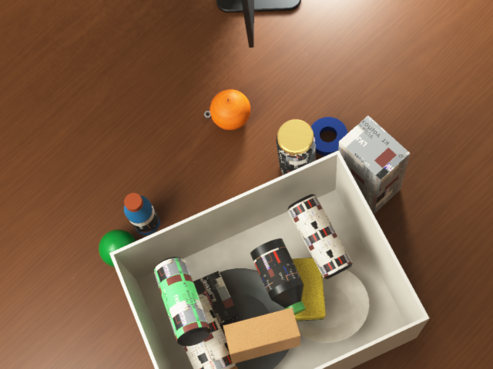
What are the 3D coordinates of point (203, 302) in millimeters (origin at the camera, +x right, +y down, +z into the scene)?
(-68, 188, 1265)

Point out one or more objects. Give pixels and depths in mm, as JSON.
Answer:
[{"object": "box", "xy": [374, 162], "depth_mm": 1266}]

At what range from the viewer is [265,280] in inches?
49.71

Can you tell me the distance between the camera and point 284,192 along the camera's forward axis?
1.330 meters

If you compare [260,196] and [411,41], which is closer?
[260,196]

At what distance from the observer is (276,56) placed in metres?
1.541

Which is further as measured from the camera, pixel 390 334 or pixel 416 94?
pixel 416 94

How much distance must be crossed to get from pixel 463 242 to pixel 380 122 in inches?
10.54

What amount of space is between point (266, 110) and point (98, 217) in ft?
1.219

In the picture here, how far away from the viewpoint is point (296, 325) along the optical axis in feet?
3.948

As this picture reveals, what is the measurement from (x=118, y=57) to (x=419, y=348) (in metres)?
0.795

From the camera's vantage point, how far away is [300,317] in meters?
1.287

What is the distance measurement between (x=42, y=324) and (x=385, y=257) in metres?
0.607

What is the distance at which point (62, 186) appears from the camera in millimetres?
1484

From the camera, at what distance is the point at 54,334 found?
138.6 centimetres

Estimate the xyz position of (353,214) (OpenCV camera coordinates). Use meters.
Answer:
(0.184, 0.051, 1.361)

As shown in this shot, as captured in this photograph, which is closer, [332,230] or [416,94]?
[332,230]

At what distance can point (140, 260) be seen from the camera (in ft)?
4.355
